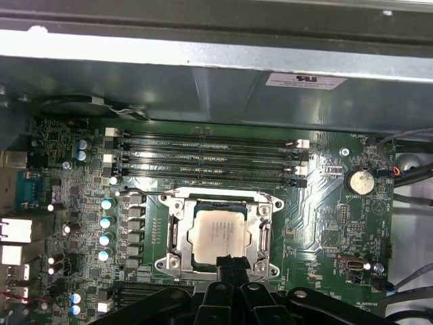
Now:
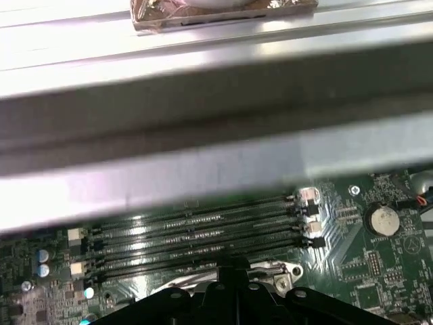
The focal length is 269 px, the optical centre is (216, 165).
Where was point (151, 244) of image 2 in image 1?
[167, 156]
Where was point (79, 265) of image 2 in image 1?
[110, 156]
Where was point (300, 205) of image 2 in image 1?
[295, 151]
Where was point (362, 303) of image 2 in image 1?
[323, 241]
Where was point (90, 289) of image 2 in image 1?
[114, 178]
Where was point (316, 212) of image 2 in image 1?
[307, 160]
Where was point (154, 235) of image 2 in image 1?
[171, 149]
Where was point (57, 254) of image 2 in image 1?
[92, 147]
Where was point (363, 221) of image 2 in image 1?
[344, 179]
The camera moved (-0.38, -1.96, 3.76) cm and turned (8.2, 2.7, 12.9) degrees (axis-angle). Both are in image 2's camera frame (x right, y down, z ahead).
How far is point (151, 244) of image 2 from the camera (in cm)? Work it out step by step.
Match in image 1: (167, 156)
Lens distortion: small
Corrected for the turn = (167, 156) rotated by (-8.2, -2.7, -12.9) degrees = (157, 207)
Parallax in y = 207 - 244 = -37 px
Pixels from centre = 207 - 165 = 42 px
Depth = (focal length * move down - pixels from centre * move ahead) / parallax = (269 * (-1.96) - 42 * 3.76) / (-37) = (-527.24 - 157.92) / (-37) = -685.16 / (-37) = 18.5 cm
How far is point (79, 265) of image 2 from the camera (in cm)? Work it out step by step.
Match in image 1: (110, 156)
Lens distortion: small
Corrected for the turn = (110, 156) rotated by (-8.2, -2.7, -12.9) degrees = (99, 221)
Parallax in y = 221 - 265 = -44 px
Pixels from centre = 221 - 165 = 56 px
Depth = (focal length * move down - pixels from centre * move ahead) / parallax = (269 * (-1.96) - 56 * 3.76) / (-44) = (-527.24 - 210.56) / (-44) = -737.8 / (-44) = 16.8 cm
